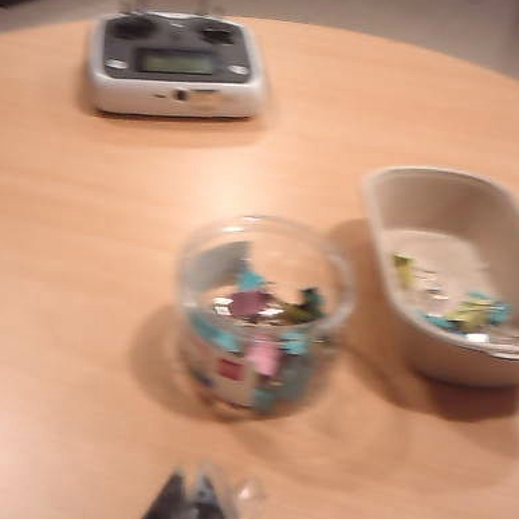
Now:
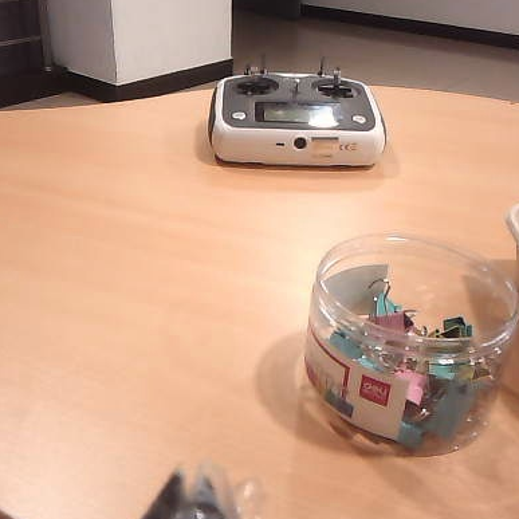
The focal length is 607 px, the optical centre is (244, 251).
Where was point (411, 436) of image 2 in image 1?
[264, 402]
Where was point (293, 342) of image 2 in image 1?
[165, 315]
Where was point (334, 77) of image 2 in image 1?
[216, 19]
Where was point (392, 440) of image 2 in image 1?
[248, 406]
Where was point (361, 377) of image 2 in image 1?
[217, 358]
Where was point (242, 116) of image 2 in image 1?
[121, 64]
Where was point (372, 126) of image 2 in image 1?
[252, 78]
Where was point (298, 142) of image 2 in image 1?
[178, 95]
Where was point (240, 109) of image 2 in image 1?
[120, 56]
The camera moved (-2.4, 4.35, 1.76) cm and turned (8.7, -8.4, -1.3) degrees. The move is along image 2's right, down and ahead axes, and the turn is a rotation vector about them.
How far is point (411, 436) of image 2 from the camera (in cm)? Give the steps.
Same point in image 1: (264, 402)
Lens distortion: small
Without the rotation = (264, 402) rotated by (-8.7, 8.4, 1.3) degrees = (353, 510)
Shift in y = 510 − 436 = 74 px
Pixels from centre = 510 − 251 = 259 px
Depth = (focal length × move down − pixels from centre × move ahead) ÷ shift = (607 × 4.35 − 259 × 1.76) ÷ 74 = (2640.45 − 455.84) ÷ 74 = 2184.61 ÷ 74 = 29.5 cm
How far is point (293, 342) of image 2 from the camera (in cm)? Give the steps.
Same point in image 1: (165, 315)
Lens distortion: small
Without the rotation = (165, 315) rotated by (-8.7, 8.4, 1.3) degrees = (251, 409)
Shift in y = 409 − 342 = 67 px
Pixels from centre = 409 − 251 = 158 px
Depth = (focal length × move down − pixels from centre × move ahead) ÷ shift = (607 × 4.35 − 158 × 1.76) ÷ 67 = (2640.45 − 278.08) ÷ 67 = 2362.37 ÷ 67 = 35.3 cm
